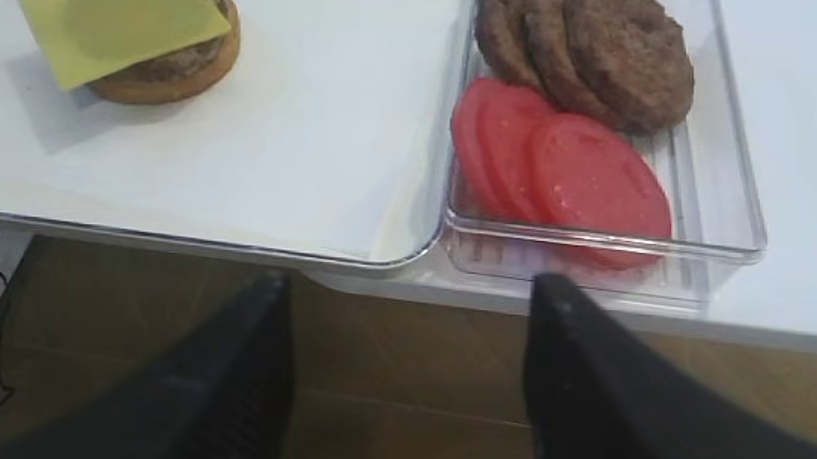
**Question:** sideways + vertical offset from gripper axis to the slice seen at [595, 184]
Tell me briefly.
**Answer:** Move the gripper 9 centimetres right and 6 centimetres down.

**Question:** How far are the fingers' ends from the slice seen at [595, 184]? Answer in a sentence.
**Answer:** Measured at the fingertips, my distance to the slice seen at [595, 184] is 24 centimetres.

